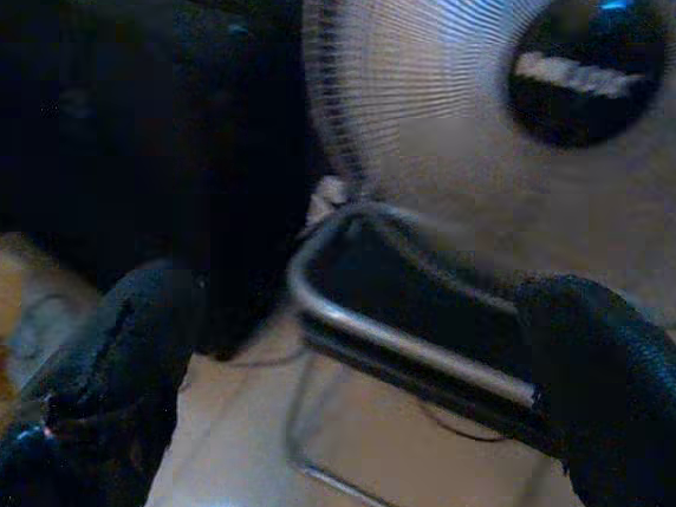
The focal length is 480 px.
The depth of pixel [584, 493] is 78 mm.
Pixel [167, 387] appears at a camera distance of 80 mm.
Along the optical axis, pixel [377, 447] is offset behind pixel [164, 363] by 789 mm.
Pixel [557, 431] and pixel [404, 168] differ in depth, and the closer of them is pixel [557, 431].
The scene depth at pixel [130, 429] is 68 mm.
From pixel [404, 168] to pixel [557, 431] it is 391 mm.
As the crow flies, pixel [377, 447] to pixel [164, 363] is 860 mm.
